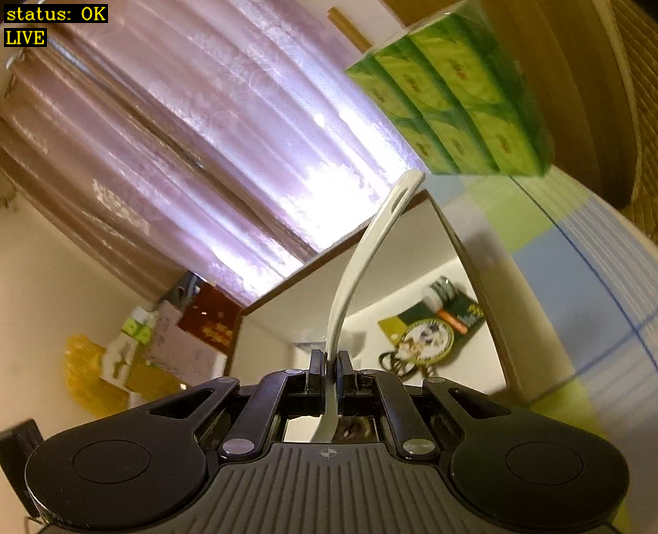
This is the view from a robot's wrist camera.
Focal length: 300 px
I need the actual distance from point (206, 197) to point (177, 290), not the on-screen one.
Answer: It comes to 50.9 centimetres.
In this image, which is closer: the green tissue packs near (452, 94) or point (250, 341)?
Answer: The nearer one is the green tissue packs near (452, 94).
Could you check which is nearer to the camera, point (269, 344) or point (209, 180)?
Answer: Point (269, 344) is nearer.
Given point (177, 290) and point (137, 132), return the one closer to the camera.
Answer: Should be point (137, 132).
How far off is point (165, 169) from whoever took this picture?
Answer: It's 125.2 centimetres away.
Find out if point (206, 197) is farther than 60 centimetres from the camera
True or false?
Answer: True
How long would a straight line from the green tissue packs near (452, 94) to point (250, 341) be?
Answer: Around 47.4 centimetres, point to point.
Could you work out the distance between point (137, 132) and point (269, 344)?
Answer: Roughly 129.5 centimetres in a straight line.
